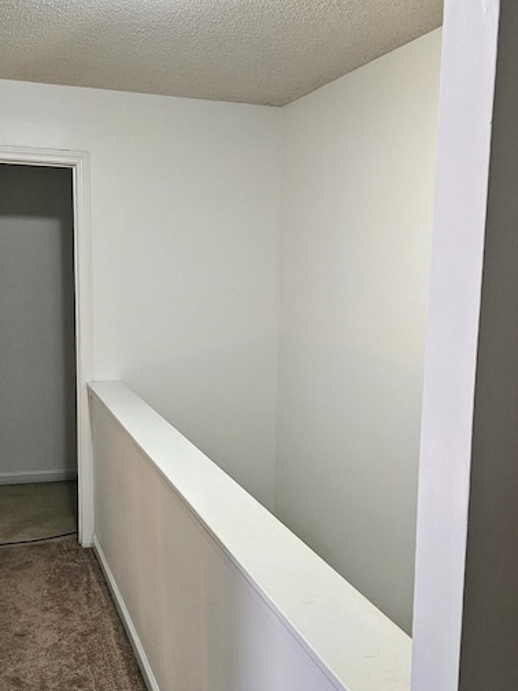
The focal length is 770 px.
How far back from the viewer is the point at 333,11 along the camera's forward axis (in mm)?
2769

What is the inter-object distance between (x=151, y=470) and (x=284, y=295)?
199 cm

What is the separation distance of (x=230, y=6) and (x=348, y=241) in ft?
4.17

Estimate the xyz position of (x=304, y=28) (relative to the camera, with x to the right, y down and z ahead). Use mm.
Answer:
(175, -1206, 2970)

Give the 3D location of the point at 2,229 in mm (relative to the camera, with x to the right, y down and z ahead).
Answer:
(-1791, -804, 5408)

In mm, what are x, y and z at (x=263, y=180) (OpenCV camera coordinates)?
(28, -949, 4470)

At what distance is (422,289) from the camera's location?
302 cm

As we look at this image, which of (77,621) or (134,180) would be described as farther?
(134,180)

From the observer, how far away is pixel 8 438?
5561mm

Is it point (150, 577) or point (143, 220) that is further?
point (143, 220)

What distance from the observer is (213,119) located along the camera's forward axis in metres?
4.32

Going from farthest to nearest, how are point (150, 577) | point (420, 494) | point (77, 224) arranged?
point (77, 224) > point (150, 577) > point (420, 494)

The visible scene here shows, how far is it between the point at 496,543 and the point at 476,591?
0.23 ft

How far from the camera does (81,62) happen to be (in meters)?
3.56

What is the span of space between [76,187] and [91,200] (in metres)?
0.11

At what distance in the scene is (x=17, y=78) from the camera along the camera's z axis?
12.8ft

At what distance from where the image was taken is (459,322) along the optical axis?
3.30 feet

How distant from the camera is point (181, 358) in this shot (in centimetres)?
440

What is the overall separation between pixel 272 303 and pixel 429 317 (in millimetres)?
3501

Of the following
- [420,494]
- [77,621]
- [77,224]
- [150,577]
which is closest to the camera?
[420,494]

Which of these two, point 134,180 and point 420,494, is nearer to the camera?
point 420,494

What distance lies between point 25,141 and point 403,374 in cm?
229

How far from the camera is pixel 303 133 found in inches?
163
